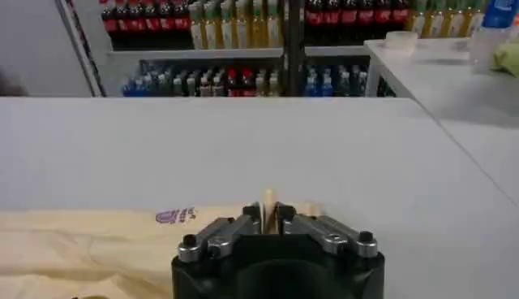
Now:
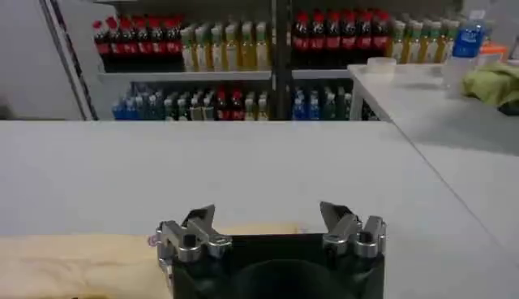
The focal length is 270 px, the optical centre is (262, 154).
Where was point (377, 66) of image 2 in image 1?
[396, 41]
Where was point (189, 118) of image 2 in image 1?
[198, 95]
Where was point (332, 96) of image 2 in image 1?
[346, 74]
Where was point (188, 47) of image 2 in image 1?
[197, 23]
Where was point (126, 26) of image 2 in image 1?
[133, 1]
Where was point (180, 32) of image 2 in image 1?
[188, 6]
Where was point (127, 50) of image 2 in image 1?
[135, 27]
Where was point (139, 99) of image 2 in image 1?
[149, 78]
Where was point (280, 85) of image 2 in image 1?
[293, 64]
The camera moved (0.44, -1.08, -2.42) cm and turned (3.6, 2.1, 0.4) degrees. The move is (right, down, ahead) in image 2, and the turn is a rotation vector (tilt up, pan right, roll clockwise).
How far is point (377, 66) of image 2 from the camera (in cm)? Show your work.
Same point in image 1: (396, 41)
Lens distortion: small
Corrected for the turn = (396, 41) rotated by (-3.6, -2.1, -0.4) degrees = (380, 61)
Disparity in y = 61 − 66 = -5 px, too small to triangulate
Depth ≈ 95.9 cm
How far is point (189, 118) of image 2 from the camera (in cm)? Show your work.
Same point in image 1: (198, 95)
Lens distortion: small
Corrected for the turn = (198, 95) rotated by (-3.6, -2.1, -0.4) degrees = (188, 113)
Disparity in y = 113 − 118 = -5 px, too small to triangulate
Depth ≈ 145.6 cm
